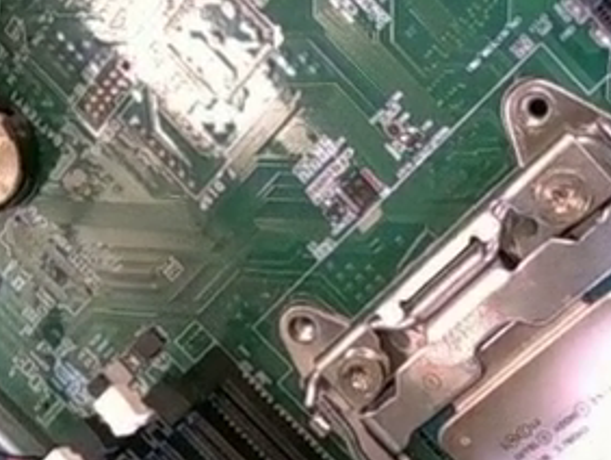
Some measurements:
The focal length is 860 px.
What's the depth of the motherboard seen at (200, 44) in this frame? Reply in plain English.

Relative to the camera, the motherboard seen at (200, 44) sits at a depth of 154 millimetres.

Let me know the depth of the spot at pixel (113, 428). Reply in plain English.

Seen from the camera, the spot at pixel (113, 428) lies at a depth of 155 millimetres.

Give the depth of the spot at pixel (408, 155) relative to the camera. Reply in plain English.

Measured from the camera, the spot at pixel (408, 155) is 146 millimetres away.

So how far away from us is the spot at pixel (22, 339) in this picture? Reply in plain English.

The z-distance from the camera to the spot at pixel (22, 339) is 181 millimetres.

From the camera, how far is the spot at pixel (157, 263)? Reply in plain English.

The depth of the spot at pixel (157, 263) is 166 millimetres.

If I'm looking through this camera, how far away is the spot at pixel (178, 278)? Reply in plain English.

The scene depth at the spot at pixel (178, 278) is 166 millimetres.

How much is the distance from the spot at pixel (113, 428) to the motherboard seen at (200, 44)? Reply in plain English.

A straight line from the spot at pixel (113, 428) to the motherboard seen at (200, 44) would be 70 millimetres long.

